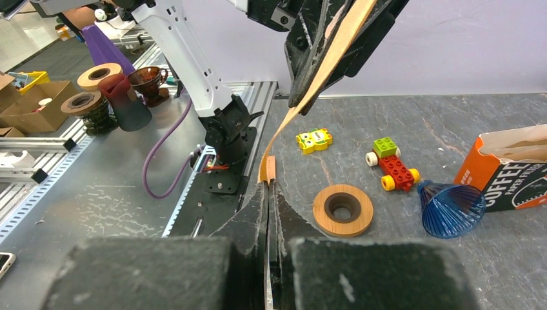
Query: How far in front of the end effector tip, along its axis, is the orange filter box at pixel 504,167?
Result: 13.9 cm
Query: Left or right of the gripper: the orange filter box at pixel 504,167?
Result: right
